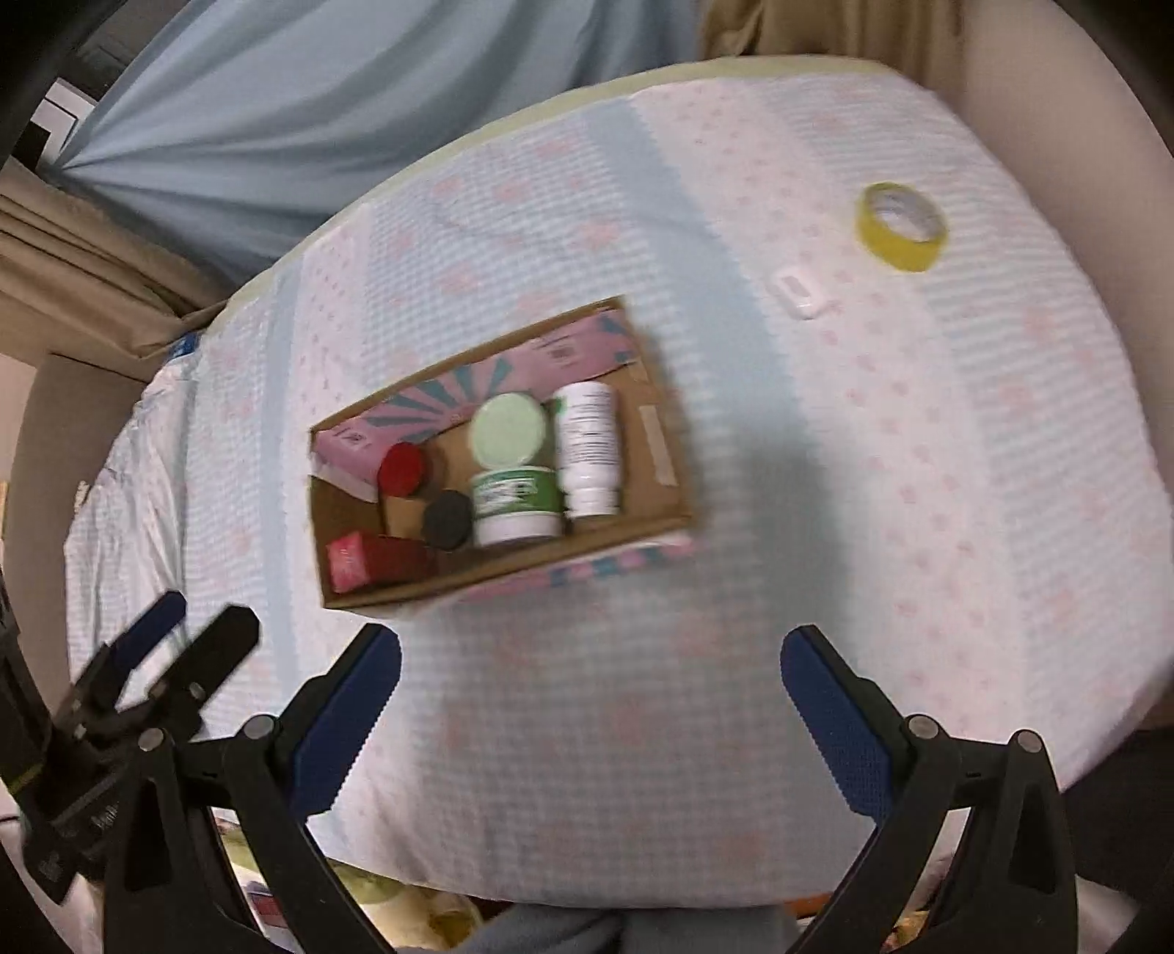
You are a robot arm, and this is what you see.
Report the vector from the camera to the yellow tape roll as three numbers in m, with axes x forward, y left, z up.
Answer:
[0.312, -0.315, 0.276]
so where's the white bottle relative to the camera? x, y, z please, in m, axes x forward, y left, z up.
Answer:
[0.329, 0.001, 0.037]
